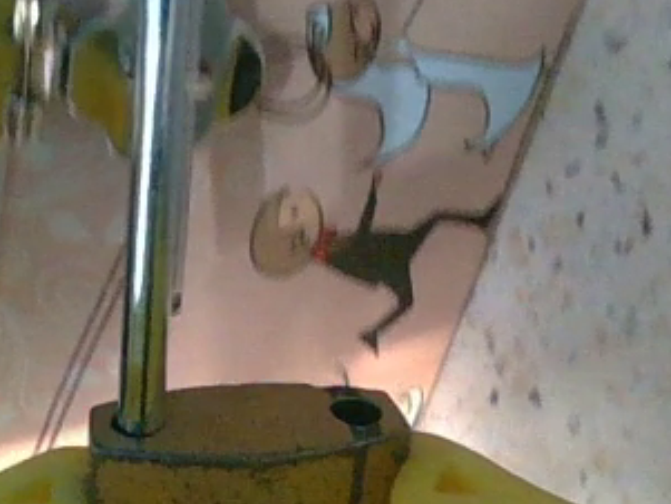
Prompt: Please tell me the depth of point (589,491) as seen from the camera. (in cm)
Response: The camera sees point (589,491) at a depth of 11.4cm.

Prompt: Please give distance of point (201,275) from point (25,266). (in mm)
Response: Taking depth into account, point (201,275) and point (25,266) are 22mm apart.

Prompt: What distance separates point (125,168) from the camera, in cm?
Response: Along the camera's viewing axis, point (125,168) is 9.8cm out.

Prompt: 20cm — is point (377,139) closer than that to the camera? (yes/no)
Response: Yes

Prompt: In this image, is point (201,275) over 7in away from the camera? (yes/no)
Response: No

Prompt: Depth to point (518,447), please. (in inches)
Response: The distance from the camera to point (518,447) is 5.0in.

